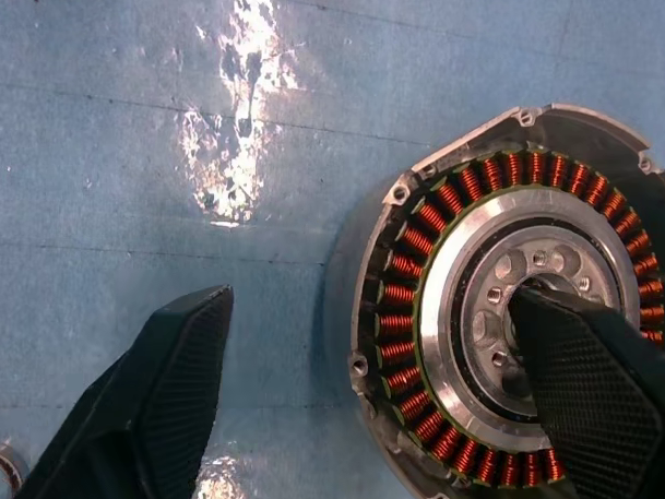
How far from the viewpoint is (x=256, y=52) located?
0.404ft

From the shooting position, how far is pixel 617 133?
4.30 inches

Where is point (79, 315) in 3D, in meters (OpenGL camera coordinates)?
(-0.065, -0.017, -0.108)

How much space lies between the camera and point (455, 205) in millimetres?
104

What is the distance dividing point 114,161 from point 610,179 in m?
0.132

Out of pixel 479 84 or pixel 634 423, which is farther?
pixel 479 84

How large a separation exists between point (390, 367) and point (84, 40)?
11.3 cm

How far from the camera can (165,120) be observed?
116 millimetres

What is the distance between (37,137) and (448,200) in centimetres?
10.3

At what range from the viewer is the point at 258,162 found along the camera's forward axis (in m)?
0.123

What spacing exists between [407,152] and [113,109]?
86 mm

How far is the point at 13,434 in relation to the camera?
0.335ft

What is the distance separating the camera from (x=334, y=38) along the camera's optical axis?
131 millimetres

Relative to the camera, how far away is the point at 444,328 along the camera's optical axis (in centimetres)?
10.2

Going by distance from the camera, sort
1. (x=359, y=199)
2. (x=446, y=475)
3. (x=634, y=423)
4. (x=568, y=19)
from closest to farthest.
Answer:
(x=634, y=423) < (x=446, y=475) < (x=359, y=199) < (x=568, y=19)

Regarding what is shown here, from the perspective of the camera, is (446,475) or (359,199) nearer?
(446,475)

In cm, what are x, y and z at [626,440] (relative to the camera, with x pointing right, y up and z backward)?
(4.4, -2.9, -6.5)

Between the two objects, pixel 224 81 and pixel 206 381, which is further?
pixel 224 81

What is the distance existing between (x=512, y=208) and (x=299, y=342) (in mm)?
67

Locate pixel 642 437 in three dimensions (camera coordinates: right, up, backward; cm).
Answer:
(4.4, -2.7, -6.2)

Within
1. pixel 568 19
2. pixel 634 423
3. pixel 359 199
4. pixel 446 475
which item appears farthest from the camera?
pixel 568 19

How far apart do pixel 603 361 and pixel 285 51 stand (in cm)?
11.0

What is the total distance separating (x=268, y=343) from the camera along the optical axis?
0.399ft
